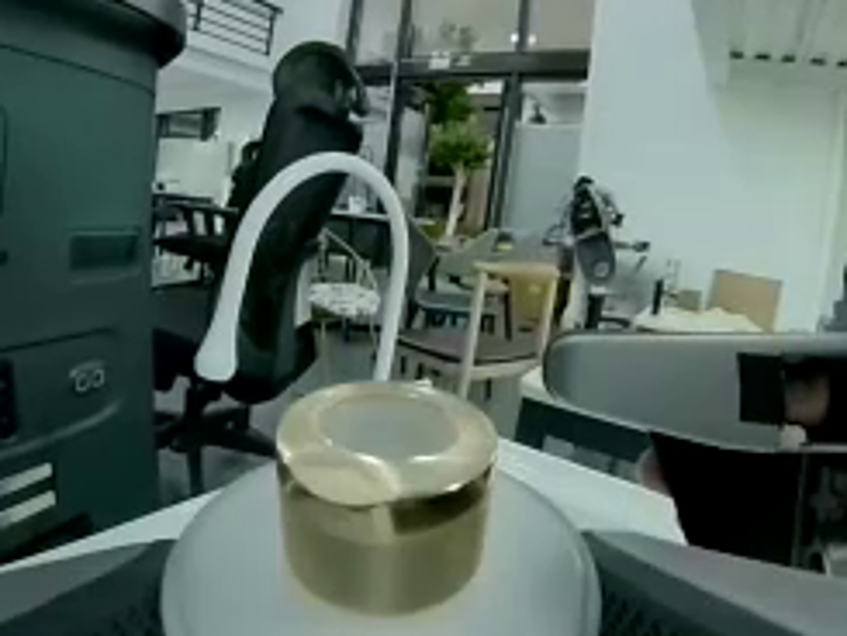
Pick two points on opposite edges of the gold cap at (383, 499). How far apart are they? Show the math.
Physical size ≈ 2.5 cm
Opposite edges: (281, 499), (485, 499)
Apparent size = 485 - 281 = 204 px
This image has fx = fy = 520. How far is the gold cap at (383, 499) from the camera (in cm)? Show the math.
Distance = focal length * physical size / apparent size = 520 * 2.5 / 204 = 6.4 cm
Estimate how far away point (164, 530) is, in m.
0.408
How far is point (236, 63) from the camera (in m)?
6.069
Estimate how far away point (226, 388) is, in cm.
115.9
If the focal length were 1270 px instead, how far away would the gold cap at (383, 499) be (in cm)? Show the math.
Distance = focal length * physical size / apparent size = 1270 * 2.5 / 204 = 15.6 cm
